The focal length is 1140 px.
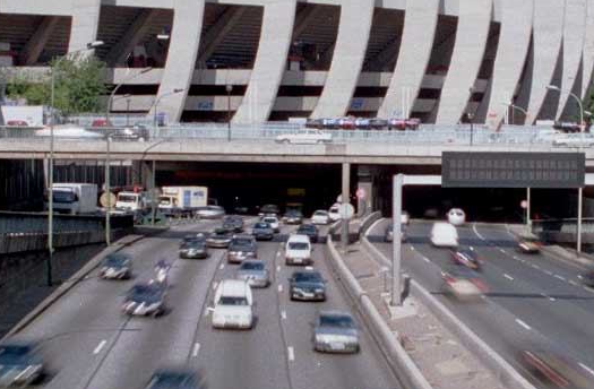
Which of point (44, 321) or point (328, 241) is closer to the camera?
point (44, 321)

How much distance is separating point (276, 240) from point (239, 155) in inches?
241

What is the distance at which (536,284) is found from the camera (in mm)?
55578

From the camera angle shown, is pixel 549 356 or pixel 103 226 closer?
pixel 549 356

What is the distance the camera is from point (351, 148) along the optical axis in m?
75.1

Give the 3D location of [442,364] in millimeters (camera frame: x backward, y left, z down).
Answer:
(-33908, -4344, 5079)

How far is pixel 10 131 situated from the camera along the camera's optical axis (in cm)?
7811

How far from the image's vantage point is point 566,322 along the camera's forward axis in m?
42.9

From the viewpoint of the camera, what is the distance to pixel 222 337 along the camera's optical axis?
128ft

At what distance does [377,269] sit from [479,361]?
24795 millimetres

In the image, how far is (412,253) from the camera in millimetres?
70673

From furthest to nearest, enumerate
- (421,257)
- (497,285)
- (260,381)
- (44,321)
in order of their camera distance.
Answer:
1. (421,257)
2. (497,285)
3. (44,321)
4. (260,381)

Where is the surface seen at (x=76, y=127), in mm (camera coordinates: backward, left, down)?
(-78322, 14648, -4531)

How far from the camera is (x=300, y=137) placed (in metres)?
75.5

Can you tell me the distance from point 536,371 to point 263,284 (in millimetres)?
20175

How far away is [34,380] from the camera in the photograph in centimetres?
3181

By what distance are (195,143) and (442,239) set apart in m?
17.5

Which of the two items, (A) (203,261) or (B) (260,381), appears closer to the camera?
(B) (260,381)

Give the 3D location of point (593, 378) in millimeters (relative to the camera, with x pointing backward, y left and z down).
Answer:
(-32070, -8446, 5269)

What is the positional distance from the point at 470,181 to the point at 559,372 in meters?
17.1

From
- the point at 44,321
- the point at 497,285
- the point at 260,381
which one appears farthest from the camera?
the point at 497,285

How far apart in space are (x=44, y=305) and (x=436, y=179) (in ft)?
55.7

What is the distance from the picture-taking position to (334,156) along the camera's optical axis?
2966 inches
